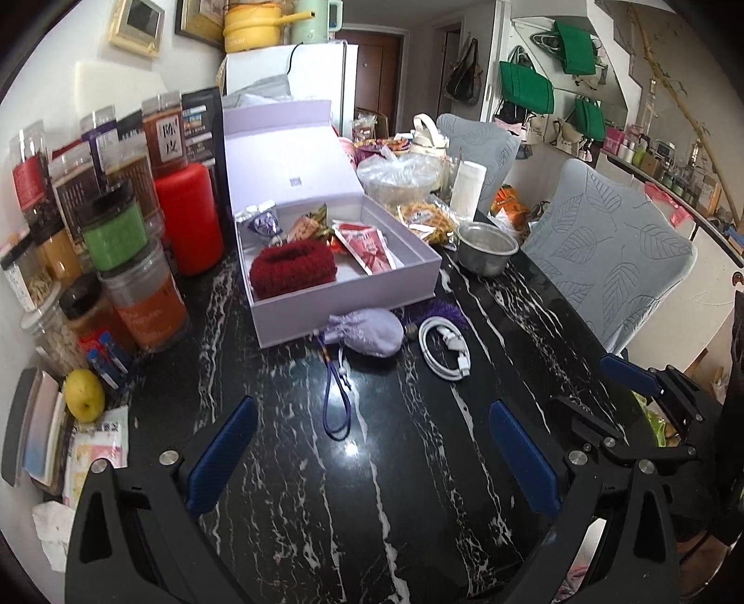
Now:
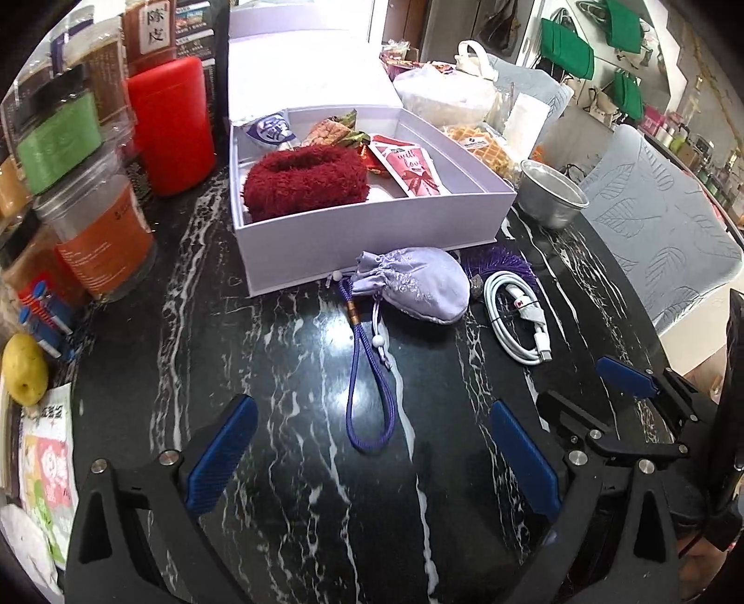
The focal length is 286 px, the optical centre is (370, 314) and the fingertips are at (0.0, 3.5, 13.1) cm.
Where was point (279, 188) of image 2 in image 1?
[274, 276]
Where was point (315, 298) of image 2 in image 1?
[302, 347]
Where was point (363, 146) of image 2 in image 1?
[331, 236]
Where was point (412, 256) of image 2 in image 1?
[361, 316]
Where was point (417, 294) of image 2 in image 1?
[363, 339]
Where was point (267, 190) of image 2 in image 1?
[266, 277]
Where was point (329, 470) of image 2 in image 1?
[312, 449]
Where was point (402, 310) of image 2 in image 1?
[357, 351]
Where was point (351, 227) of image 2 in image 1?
[324, 300]
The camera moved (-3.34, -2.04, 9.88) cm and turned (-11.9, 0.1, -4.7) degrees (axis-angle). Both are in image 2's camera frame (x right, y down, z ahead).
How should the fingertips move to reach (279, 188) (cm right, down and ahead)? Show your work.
In image 1: (274, 276)
Lens distortion: too large to triangulate
Depth by eye: about 18.4 cm
Right of the camera: about -6.5 cm
Down from the camera: about -9.1 cm
Offset = (right, down, depth) - fingertips = (-6.5, -9.1, 18.4) - (0.0, 3.5, 13.1) = (-6.5, -12.6, 5.3) cm
Would closing now pinch that exact spot? no
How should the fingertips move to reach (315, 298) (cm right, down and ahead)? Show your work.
In image 1: (302, 347)
Lens distortion: too large to triangulate
Depth by eye: about 19.0 cm
Right of the camera = (x - centre x) * depth / focal length = (315 - 370) * 19.0 / 286 = -3.7 cm
Down from the camera = (y - centre y) * depth / focal length = (298 - 314) * 19.0 / 286 = -1.1 cm
Offset = (right, down, depth) - fingertips = (-3.7, -1.1, 19.0) - (0.0, 3.5, 13.1) = (-3.7, -4.6, 5.9) cm
Would closing now pinch that exact spot? no
